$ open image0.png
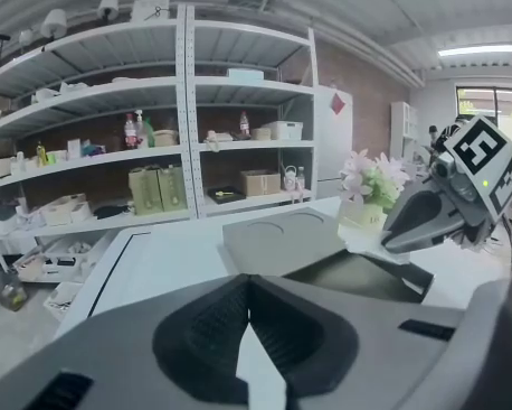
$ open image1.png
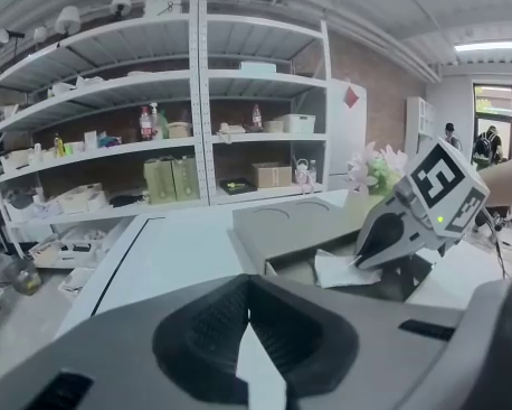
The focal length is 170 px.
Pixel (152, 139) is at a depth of 95.6 cm.
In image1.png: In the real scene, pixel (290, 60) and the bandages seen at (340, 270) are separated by 202.7 cm, point to point.
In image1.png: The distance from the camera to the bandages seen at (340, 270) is 23.7 cm.
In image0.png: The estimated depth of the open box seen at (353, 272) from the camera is 26.5 cm.
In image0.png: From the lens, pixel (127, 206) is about 101.5 cm away.
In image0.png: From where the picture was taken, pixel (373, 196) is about 35.1 cm away.
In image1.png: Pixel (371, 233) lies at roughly 23.2 cm from the camera.
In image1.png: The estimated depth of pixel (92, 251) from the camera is 87.9 cm.
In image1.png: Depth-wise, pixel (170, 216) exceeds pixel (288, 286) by 37.9 cm.
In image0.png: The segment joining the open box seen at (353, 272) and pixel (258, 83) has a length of 117.2 cm.
